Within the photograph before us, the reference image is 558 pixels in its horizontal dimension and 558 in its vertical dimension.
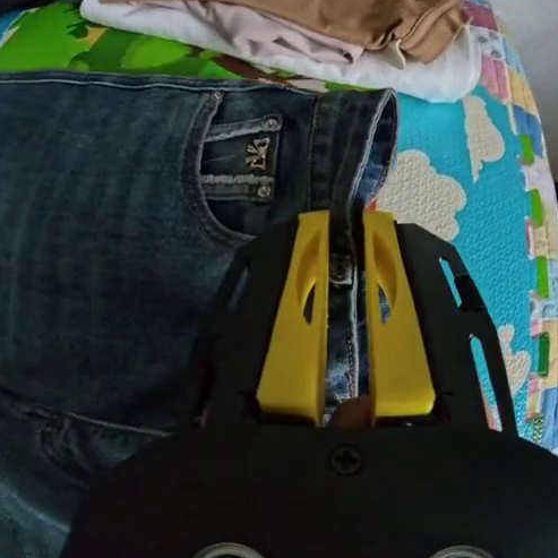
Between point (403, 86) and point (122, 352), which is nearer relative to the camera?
point (122, 352)

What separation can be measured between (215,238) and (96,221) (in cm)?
9.0

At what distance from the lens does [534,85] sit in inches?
20.69

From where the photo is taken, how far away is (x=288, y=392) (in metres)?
0.068

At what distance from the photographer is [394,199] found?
9.63 inches

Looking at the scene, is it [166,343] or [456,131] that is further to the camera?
[456,131]

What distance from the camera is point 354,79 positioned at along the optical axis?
0.243 meters

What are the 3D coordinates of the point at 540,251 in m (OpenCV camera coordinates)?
(0.256, -0.016, 0.245)

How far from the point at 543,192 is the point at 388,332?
34.3cm

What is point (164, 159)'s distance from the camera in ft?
0.726

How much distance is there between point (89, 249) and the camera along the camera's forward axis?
0.206 m

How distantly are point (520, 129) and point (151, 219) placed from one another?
40.7 cm

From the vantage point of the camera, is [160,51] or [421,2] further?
[160,51]

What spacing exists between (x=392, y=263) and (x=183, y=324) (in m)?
0.148

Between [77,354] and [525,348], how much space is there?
344mm

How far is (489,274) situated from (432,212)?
75 mm

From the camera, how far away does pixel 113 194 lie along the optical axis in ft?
0.705

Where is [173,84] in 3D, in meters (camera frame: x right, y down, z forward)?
(-0.098, -0.159, 0.236)

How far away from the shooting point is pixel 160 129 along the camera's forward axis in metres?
0.228

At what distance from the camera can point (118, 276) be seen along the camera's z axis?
0.666 ft

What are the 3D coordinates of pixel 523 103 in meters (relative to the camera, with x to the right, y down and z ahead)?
(0.325, -0.227, 0.297)
